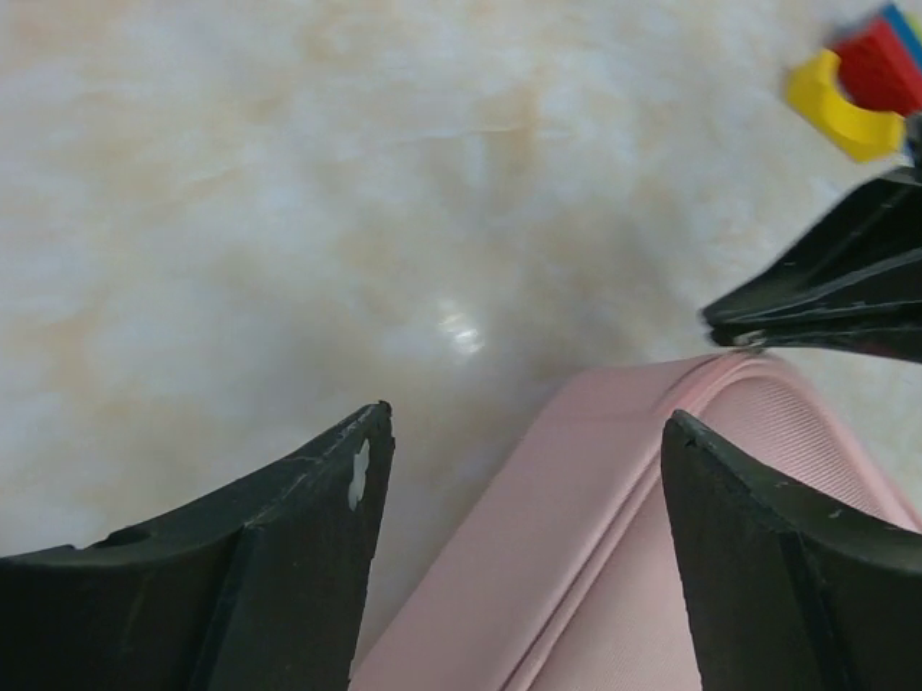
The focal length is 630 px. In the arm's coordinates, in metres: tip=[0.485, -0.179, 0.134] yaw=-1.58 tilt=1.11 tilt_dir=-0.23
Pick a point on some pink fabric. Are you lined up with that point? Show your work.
Pink fabric: at (543, 612)
Spot straight below the gripper: (409, 443)
Offset right in the image ≈ 0.015 m
Offset up in the image ≈ -0.048 m
Image right, in the arm's axes = (cos(yaw), sin(yaw)) = (cos(-1.58), sin(-1.58)) = (-0.009, -1.000)
Image up, in the arm's axes = (-sin(yaw), cos(yaw)) = (1.000, -0.009)
Move = offset right * image right + offset up * image up = 0.015 * (-0.009, -1.000) + (-0.048) * (1.000, -0.009) = (-0.048, -0.015) m
New position = tip + move = (0.485, -0.179) + (-0.048, -0.015) = (0.437, -0.194) m
Distance to move = sqrt((-0.048)^2 + (-0.015)^2) = 0.050 m
Lined up (within 0.02 m)? 0.050 >= 0.02, so no
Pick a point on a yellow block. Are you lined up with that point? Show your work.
Yellow block: at (865, 133)
Spot straight below the gripper: (409, 443)
Offset right in the image ≈ 0.279 m
Offset up in the image ≈ 0.195 m
Image right, in the arm's axes = (cos(yaw), sin(yaw)) = (cos(-1.58), sin(-1.58)) = (-0.009, -1.000)
Image up, in the arm's axes = (-sin(yaw), cos(yaw)) = (1.000, -0.009)
Move = offset right * image right + offset up * image up = 0.279 * (-0.009, -1.000) + 0.195 * (1.000, -0.009) = (0.192, -0.281) m
New position = tip + move = (0.485, -0.179) + (0.192, -0.281) = (0.677, -0.460) m
Distance to move = sqrt(0.192^2 + (-0.281)^2) = 0.340 m
Lined up (within 0.02 m)? 0.340 >= 0.02, so no
